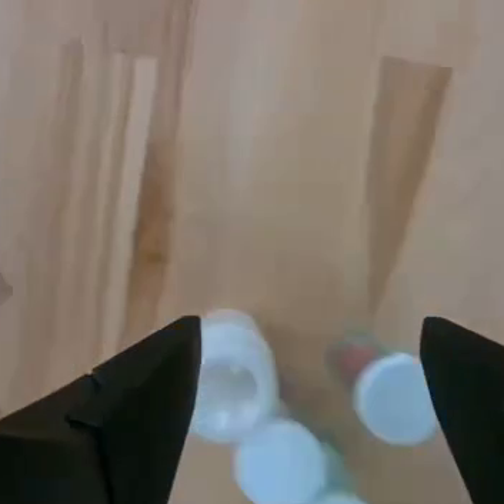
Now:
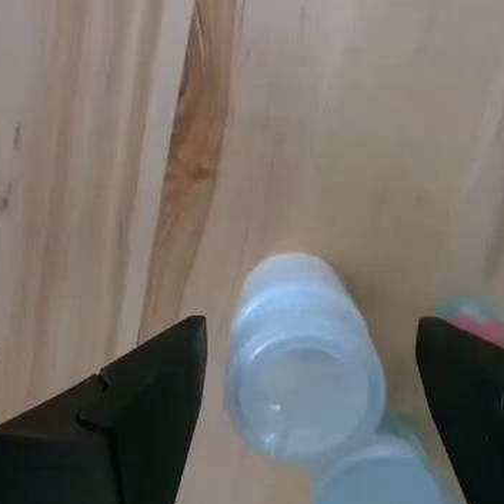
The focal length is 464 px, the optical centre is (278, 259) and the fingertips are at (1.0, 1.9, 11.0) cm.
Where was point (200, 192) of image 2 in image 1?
[156, 271]
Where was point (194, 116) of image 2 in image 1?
[150, 218]
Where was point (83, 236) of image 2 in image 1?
[70, 309]
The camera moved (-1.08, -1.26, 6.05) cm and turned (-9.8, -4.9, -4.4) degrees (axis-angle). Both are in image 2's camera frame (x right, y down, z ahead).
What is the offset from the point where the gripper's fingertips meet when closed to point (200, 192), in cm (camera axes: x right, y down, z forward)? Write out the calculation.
Match in image 1: (156, 271)
Lens distortion: small
With the camera's turn undone = (156, 271) rotated by (9.8, 4.9, 4.4) degrees = (199, 184)
Disparity in y = 184 - 192 = -8 px, too small to triangulate
Depth by eye: about 14.9 cm
Right of the camera = (x - centre x) * depth / focal length = (200 - 278) * 14.9 / 464 = -2.5 cm
Down from the camera = (y - centre y) * depth / focal length = (192 - 259) * 14.9 / 464 = -2.2 cm
Offset = (right, down, depth) - fingertips = (-2.5, -2.2, 14.9) - (1.0, 1.9, 11.0) = (-3.5, -4.1, 3.9) cm
Would closing now pinch that exact spot? no
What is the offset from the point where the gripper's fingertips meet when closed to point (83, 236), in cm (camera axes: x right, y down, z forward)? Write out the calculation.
Match in image 1: (70, 309)
Lens distortion: small
With the camera's turn undone = (70, 309) rotated by (9.8, 4.9, 4.4) degrees = (116, 215)
Disparity in x = 116 - 83 = 33 px
Pixels from centre = 116 - 278 = -162 px
Depth = (focal length * move right - pixels from centre * move ahead) / disparity = (464 * (-1.08) - (-162) * 6.05) / 33 = (-501.12 - (-980.1)) / 33 = 478.98 / 33 = 14.5 cm
Right of the camera = (x - centre x) * depth / focal length = (83 - 278) * 14.5 / 464 = -6.1 cm
Down from the camera = (y - centre y) * depth / focal length = (236 - 259) * 14.5 / 464 = -0.7 cm
Offset = (right, down, depth) - fingertips = (-6.1, -0.7, 14.5) - (1.0, 1.9, 11.0) = (-7.1, -2.6, 3.5) cm
Would closing now pinch that exact spot? no
